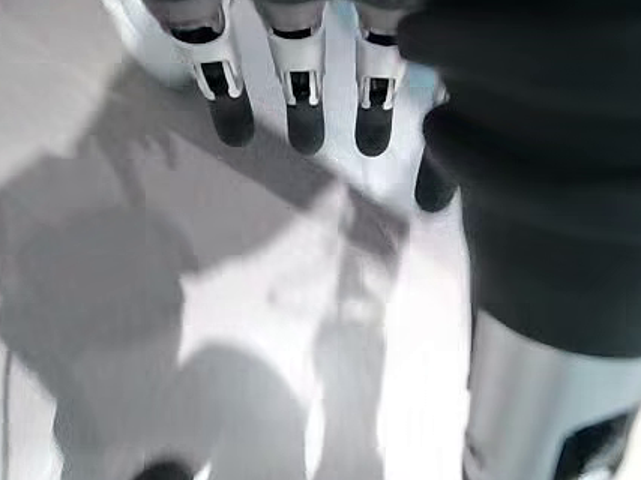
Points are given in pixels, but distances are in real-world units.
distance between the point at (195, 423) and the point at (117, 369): 4.6 inches
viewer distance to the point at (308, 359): 24.3 inches
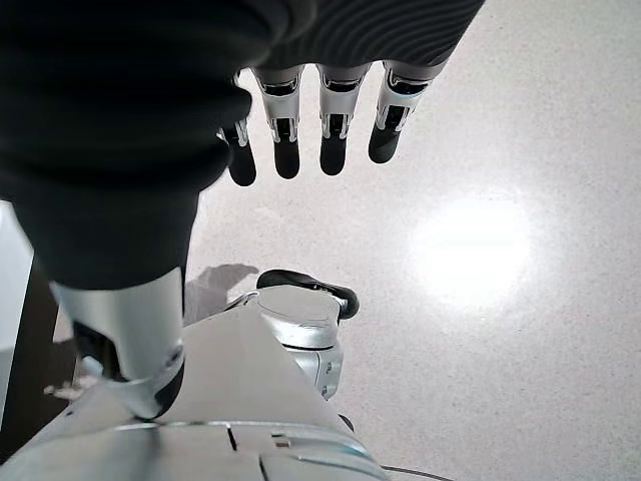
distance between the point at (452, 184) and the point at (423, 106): 7.0 inches
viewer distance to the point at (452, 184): 24.3 inches
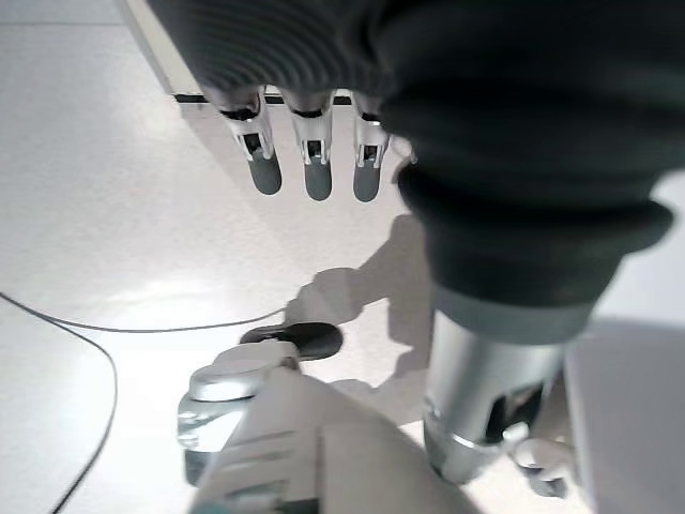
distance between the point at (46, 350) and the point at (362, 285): 22.9 inches
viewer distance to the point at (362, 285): 26.8 inches
